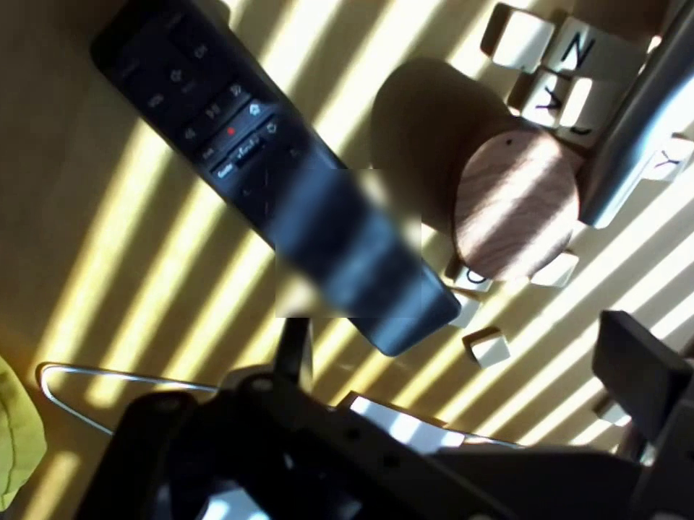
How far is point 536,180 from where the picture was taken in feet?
0.694

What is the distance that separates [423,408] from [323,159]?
0.182 m

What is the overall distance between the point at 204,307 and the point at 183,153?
3.67 inches

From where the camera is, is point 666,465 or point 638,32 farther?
point 638,32

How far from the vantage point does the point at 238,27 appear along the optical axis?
199 millimetres

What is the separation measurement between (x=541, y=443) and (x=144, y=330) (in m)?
0.259

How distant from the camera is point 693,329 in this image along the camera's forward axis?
0.973 feet

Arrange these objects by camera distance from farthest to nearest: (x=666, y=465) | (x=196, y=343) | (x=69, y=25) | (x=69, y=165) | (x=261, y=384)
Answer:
(x=196, y=343) → (x=69, y=165) → (x=69, y=25) → (x=261, y=384) → (x=666, y=465)

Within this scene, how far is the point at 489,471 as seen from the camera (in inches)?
3.51

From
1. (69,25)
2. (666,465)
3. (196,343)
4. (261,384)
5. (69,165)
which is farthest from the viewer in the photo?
(196,343)

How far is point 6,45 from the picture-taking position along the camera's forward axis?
199 millimetres

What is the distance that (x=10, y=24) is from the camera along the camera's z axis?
0.195 m

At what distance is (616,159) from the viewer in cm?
21.6

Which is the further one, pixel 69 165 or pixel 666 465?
pixel 69 165

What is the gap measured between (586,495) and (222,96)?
169 mm

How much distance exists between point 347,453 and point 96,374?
25.1 cm

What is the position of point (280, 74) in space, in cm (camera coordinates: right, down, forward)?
(-2.6, -7.3, 20.9)

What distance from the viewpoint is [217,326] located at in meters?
0.278

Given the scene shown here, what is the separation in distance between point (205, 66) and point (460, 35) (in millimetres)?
97

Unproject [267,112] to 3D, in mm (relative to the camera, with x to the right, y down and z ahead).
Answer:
(-29, -55, 197)

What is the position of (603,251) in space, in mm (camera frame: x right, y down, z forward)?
(128, -4, 263)

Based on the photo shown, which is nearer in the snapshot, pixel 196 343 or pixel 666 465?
pixel 666 465

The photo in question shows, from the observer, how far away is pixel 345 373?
30.1 centimetres
